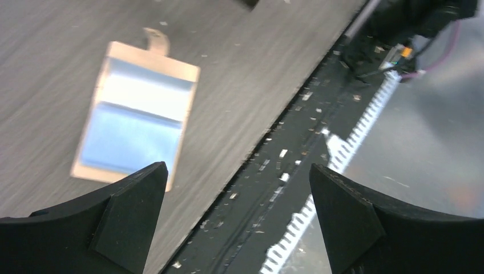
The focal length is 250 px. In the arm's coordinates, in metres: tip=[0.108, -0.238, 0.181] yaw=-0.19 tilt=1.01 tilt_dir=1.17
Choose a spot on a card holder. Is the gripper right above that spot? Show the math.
Card holder: at (137, 123)
Going straight down, the gripper lands at: (196, 165)
Offset right in the image ≈ -0.069 m
Offset up in the image ≈ 0.048 m
Image right, in the arm's axes = (cos(yaw), sin(yaw)) = (cos(-0.19), sin(-0.19)) = (0.982, -0.189)
Image up, in the arm's axes = (-sin(yaw), cos(yaw)) = (0.189, 0.982)
Move = offset right × image right + offset up × image up = -0.069 × (0.982, -0.189) + 0.048 × (0.189, 0.982) = (-0.059, 0.060) m
Target = tip + move = (0.108, -0.238) + (-0.059, 0.060) = (0.049, -0.178) m
Length of the move = √((-0.059)² + 0.060²) = 0.084 m
Lined up (within 0.02 m)? 0.084 ≥ 0.02, so no
